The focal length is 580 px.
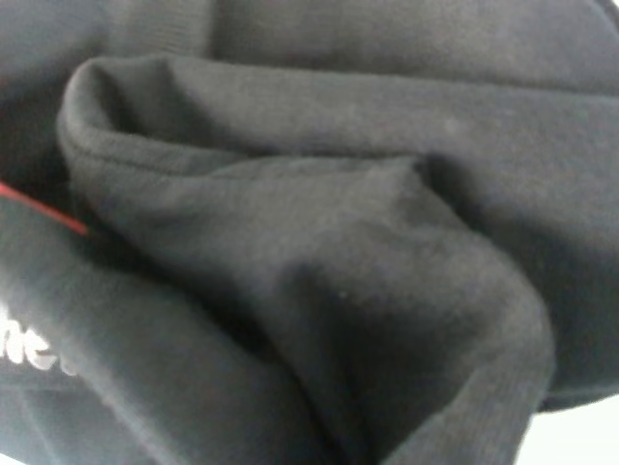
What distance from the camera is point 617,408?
0.477 feet
